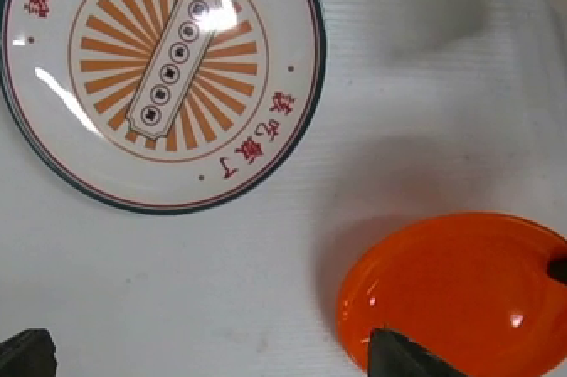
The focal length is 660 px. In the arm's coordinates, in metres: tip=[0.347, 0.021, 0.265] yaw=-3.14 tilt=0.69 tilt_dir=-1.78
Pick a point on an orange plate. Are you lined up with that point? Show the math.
Orange plate: pixel (456, 281)
Spot straight below the gripper: (151, 213)
Offset right in the picture: about 0.183 m
Offset up in the picture: about -0.046 m
Picture right, in the arm's axes = (cos(yaw), sin(yaw)) = (cos(-3.14), sin(-3.14)) = (-1.000, -0.002)
Picture up, in the arm's axes = (-sin(yaw), cos(yaw)) = (0.002, -1.000)
Move = offset right * picture right + offset up * picture up = 0.183 * (-1.000, -0.002) + (-0.046) * (0.002, -1.000) = (-0.183, 0.046) m
Goal = tip + move = (0.347, 0.021) + (-0.183, 0.046) = (0.164, 0.067) m
Length of the move = sqrt((-0.183)^2 + 0.046^2) = 0.189 m
Lined up (within 0.02 m)? 0.189 >= 0.02, so no
